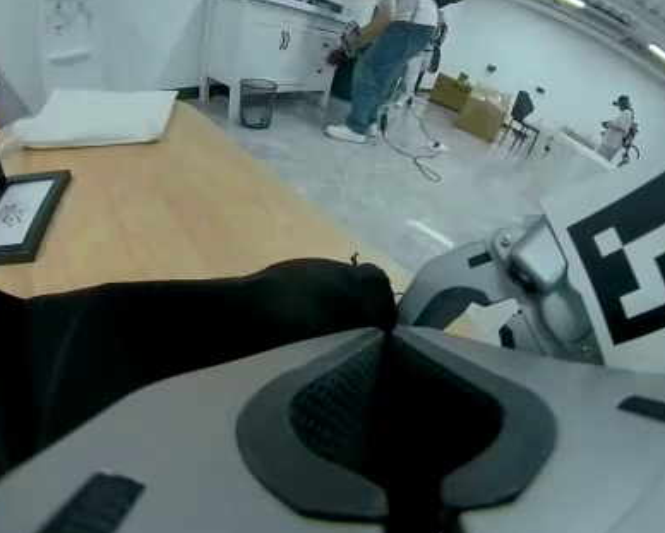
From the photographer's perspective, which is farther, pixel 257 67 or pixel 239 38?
pixel 257 67

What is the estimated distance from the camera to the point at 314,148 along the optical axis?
1.36 m

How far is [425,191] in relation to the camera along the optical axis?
130.2 cm

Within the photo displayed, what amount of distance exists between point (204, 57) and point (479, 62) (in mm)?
4319

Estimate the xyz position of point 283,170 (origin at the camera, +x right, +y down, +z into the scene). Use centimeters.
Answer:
(-23.5, -43.0, 114.7)

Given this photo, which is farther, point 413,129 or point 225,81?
point 413,129

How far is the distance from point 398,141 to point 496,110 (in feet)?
6.10

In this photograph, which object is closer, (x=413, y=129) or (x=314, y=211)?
(x=314, y=211)

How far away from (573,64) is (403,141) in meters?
3.85

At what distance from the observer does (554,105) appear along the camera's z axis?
2.73 m

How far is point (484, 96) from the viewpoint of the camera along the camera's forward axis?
240.4cm

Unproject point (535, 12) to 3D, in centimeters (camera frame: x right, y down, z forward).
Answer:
(306.7, -389.7, 200.3)

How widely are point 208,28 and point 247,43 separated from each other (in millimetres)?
377

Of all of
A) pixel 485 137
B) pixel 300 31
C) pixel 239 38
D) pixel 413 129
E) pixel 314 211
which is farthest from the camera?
pixel 485 137

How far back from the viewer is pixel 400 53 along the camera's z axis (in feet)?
3.71

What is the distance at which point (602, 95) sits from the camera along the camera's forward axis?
2.12 m

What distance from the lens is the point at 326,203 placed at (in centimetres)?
105.3

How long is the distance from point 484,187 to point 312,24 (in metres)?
1.63

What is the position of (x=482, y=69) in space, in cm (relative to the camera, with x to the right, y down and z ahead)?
(246.7, -330.1, 308.0)

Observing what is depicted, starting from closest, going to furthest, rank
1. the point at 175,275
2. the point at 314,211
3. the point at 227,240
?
the point at 175,275, the point at 227,240, the point at 314,211

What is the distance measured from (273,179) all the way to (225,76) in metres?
1.44

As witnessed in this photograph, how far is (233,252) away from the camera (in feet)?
0.89

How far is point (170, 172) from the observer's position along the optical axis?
1.071 feet
